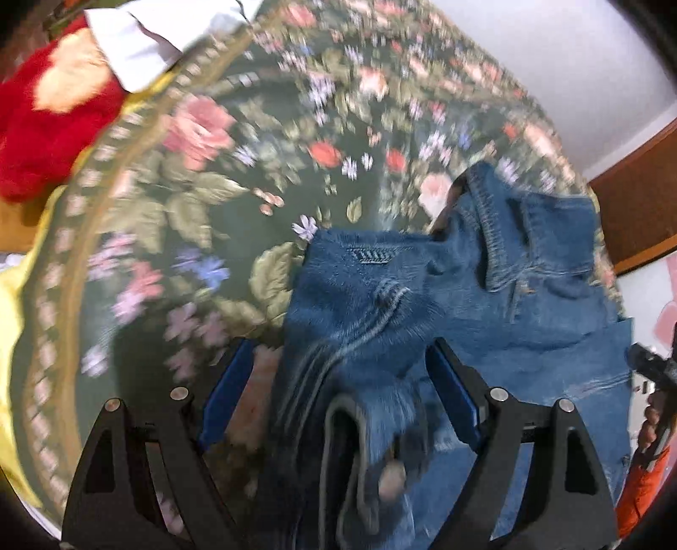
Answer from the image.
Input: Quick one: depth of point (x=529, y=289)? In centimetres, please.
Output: 19.4
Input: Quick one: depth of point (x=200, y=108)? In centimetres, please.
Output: 13.0
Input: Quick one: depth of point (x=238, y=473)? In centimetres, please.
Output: 9.3
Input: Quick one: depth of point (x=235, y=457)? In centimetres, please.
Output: 9.5
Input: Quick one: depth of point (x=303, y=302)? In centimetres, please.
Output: 12.2
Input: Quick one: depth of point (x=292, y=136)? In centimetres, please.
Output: 16.2
